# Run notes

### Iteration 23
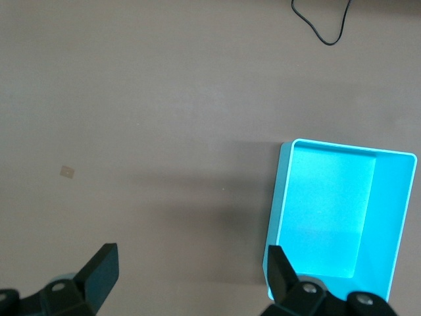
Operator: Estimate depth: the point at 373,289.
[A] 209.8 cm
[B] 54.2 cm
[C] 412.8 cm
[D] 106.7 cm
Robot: B

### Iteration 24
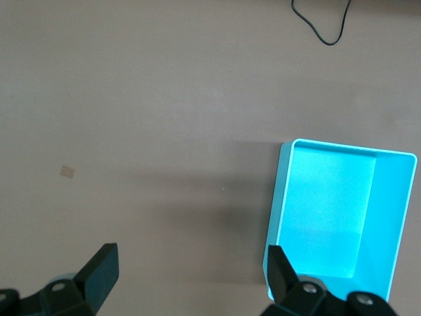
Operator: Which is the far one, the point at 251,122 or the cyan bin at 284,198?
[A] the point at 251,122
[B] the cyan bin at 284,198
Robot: A
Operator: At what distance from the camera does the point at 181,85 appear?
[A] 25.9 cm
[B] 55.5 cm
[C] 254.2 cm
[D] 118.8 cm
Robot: B
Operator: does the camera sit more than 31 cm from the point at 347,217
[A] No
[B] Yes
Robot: B
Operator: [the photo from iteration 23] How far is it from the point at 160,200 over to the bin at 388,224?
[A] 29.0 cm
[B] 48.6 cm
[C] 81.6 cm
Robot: B

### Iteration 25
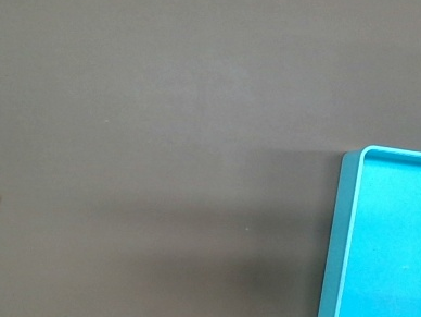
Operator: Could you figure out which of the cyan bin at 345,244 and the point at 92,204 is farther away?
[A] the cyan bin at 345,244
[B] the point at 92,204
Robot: B
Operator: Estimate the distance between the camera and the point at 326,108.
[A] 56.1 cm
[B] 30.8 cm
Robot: A

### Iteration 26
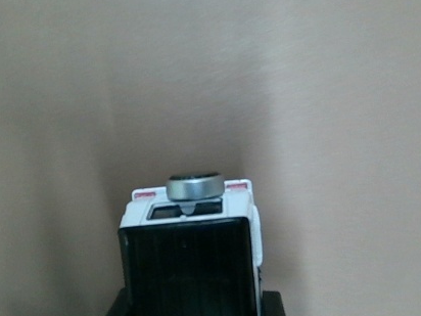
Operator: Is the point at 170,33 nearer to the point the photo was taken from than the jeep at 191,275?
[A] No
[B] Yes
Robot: A
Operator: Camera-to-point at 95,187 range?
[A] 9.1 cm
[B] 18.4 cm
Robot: B
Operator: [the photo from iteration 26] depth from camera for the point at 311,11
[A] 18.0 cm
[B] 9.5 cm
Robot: A

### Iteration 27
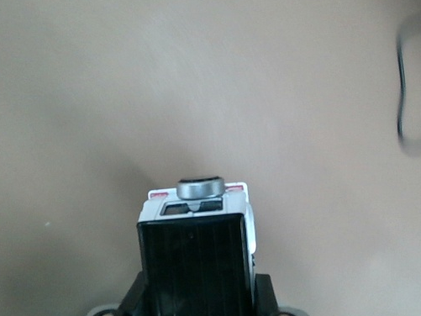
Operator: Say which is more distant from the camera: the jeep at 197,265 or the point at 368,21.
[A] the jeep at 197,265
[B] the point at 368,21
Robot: B
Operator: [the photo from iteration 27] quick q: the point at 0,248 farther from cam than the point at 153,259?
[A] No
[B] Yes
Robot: B
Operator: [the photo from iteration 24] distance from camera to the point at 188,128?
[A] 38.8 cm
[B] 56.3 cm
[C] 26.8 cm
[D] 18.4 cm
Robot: B
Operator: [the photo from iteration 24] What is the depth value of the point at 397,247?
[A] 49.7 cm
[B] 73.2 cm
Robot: A
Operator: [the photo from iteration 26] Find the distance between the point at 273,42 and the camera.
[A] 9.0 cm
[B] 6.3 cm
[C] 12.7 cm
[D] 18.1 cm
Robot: D
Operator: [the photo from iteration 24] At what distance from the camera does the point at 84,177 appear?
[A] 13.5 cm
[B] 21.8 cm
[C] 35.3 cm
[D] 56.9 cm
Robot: D
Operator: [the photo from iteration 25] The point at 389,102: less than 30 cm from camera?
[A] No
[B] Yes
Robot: A
